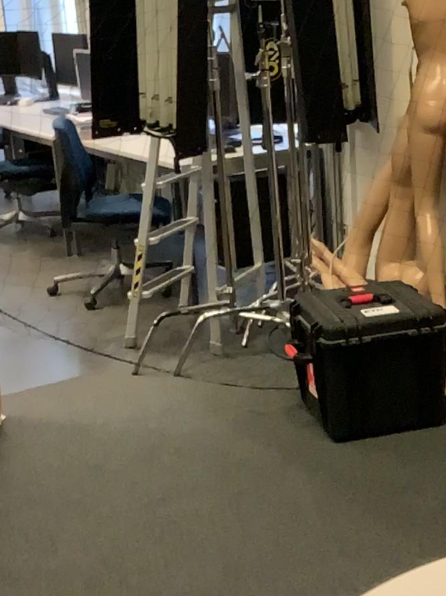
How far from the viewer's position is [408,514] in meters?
3.12

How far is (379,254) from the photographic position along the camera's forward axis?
4.50m

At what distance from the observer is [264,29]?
4.66 m

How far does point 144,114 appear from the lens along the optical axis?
4.24m

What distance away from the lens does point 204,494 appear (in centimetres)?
336

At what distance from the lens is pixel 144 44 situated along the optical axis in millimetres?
4139

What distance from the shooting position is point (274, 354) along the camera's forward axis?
15.0 feet

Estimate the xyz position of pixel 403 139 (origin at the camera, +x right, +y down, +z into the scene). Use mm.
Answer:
(739, -647, 4308)

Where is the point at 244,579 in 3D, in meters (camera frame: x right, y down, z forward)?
(0.06, 0.75, 2.85)

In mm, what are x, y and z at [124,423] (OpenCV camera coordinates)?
(-361, 465, 3957)

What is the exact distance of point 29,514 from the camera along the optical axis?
10.9 feet

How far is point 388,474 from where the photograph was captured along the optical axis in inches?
134
